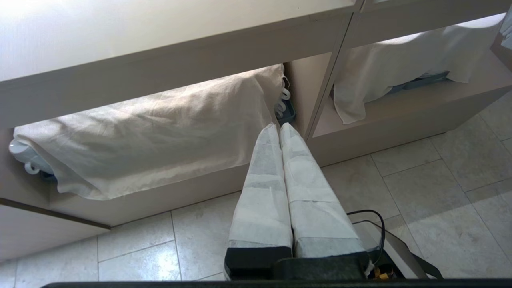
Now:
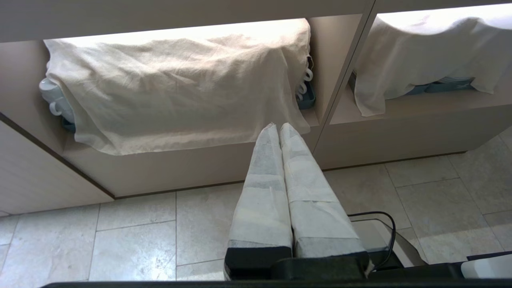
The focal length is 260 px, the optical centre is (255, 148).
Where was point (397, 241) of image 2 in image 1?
[386, 239]
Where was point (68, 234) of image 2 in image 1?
[71, 269]
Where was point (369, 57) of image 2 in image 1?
[345, 66]
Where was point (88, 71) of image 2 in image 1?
[58, 125]
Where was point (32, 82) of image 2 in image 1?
[2, 149]
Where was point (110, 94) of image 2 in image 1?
[86, 143]
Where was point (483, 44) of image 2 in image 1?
[455, 43]
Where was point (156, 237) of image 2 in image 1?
[158, 259]
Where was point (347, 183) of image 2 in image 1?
[336, 179]
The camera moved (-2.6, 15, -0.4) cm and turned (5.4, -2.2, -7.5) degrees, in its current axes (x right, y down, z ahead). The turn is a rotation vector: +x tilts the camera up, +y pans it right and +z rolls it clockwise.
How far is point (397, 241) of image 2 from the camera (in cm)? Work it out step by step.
Same point in image 1: (386, 239)
Lens distortion: small
Without the rotation = (386, 239) rotated by (-5.4, 2.2, 7.5) degrees = (389, 288)
Shift in y = 288 − 241 = 47 px
Pixels from centre = 288 − 148 = 140 px
Depth = (focal length × move down − pixels from centre × move ahead) ÷ shift = (260 × 15 − 140 × (-0.4)) ÷ 47 = (3900 − (-56)) ÷ 47 = 3956 ÷ 47 = 84.2 cm
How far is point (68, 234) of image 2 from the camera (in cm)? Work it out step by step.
Same point in image 1: (71, 269)
Lens distortion: small
Without the rotation = (71, 269) rotated by (-5.4, 2.2, 7.5) degrees = (62, 271)
Shift in y = 271 − 234 = 37 px
Pixels from centre = 271 − 148 = 123 px
Depth = (focal length × move down − pixels from centre × move ahead) ÷ shift = (260 × 15 − 123 × (-0.4)) ÷ 37 = (3900 − (-49.2)) ÷ 37 = 3949.2 ÷ 37 = 106.7 cm
